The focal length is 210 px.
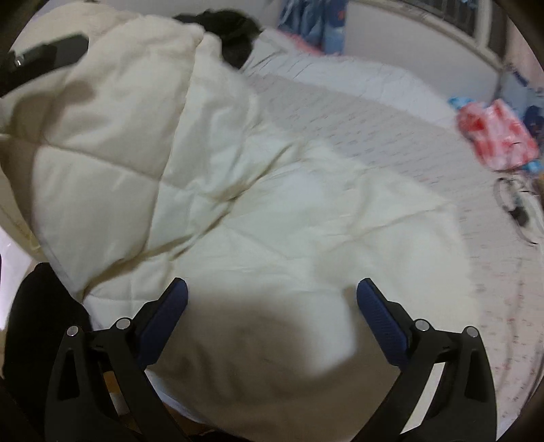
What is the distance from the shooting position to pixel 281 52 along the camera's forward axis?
2.054 ft

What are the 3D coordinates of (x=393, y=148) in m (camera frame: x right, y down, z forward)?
(0.197, -0.121, 0.286)

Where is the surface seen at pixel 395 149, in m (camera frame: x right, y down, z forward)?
(0.199, -0.118, 0.283)

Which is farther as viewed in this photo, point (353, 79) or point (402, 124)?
point (353, 79)

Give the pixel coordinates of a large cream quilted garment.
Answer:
(258, 190)

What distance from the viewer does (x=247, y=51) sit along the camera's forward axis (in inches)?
24.39

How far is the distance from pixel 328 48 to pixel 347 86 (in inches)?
18.20

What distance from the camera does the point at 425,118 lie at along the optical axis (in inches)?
16.24

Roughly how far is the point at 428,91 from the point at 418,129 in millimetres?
408

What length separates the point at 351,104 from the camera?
39.4 centimetres

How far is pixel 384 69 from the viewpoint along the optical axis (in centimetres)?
57.0

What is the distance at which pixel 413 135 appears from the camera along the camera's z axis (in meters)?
0.328

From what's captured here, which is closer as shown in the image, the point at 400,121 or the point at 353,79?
the point at 400,121

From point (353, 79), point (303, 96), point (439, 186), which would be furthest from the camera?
point (353, 79)

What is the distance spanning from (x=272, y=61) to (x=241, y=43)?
17.4cm

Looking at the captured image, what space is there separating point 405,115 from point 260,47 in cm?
63.6

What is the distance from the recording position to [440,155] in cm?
29.4

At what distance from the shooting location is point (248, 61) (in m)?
0.598
